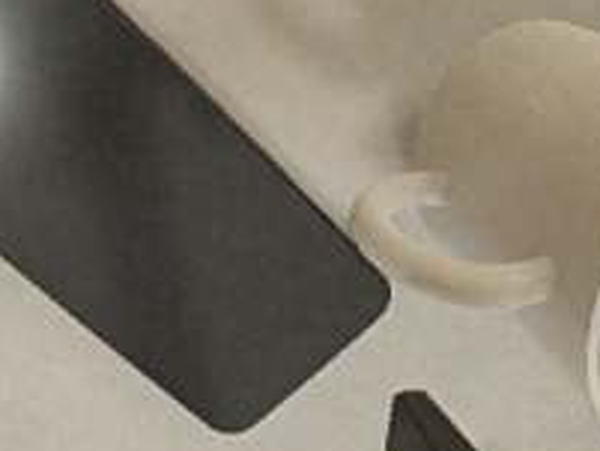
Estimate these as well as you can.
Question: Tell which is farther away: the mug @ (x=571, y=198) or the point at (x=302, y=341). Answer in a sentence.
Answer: The point at (x=302, y=341) is more distant.

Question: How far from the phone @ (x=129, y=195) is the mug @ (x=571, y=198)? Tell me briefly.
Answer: Looks like 123 millimetres.

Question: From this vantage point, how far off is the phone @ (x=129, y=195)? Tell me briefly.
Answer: Close to 236 millimetres.

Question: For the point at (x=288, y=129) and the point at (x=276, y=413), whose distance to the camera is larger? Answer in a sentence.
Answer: That would be the point at (x=276, y=413).

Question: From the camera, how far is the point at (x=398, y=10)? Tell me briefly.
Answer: 245 millimetres or so.

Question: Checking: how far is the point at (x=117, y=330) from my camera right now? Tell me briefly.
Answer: 252 millimetres from the camera.

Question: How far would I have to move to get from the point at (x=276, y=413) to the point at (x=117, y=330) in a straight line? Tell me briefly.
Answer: Best guess: 69 millimetres.

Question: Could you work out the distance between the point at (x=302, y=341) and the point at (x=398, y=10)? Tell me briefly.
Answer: Around 108 millimetres, point to point.

